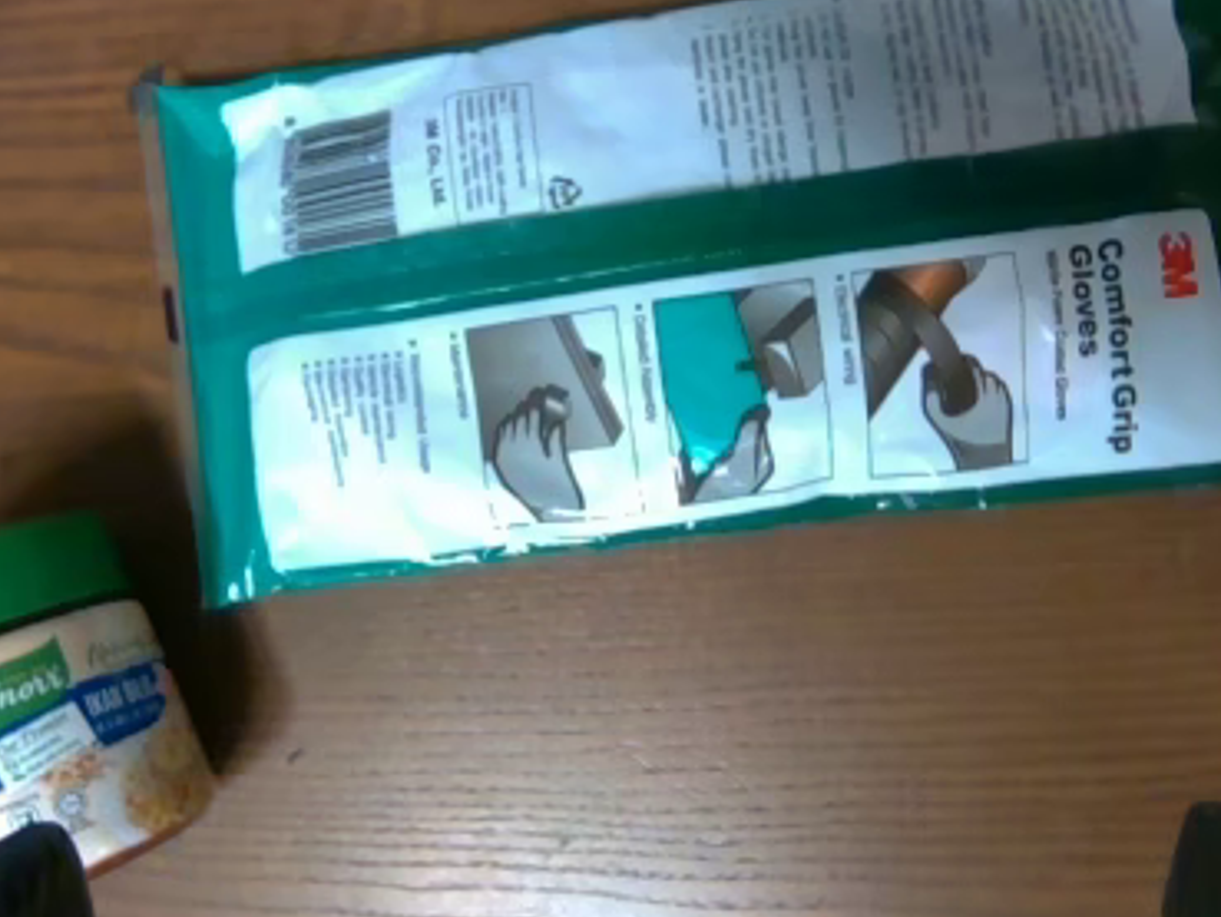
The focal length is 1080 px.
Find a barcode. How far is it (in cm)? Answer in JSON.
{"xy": [335, 170], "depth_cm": 27.7}
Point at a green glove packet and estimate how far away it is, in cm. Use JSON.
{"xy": [782, 259], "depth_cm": 25.9}
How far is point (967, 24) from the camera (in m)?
0.258
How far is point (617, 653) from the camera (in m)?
0.286
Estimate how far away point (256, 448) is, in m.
0.281
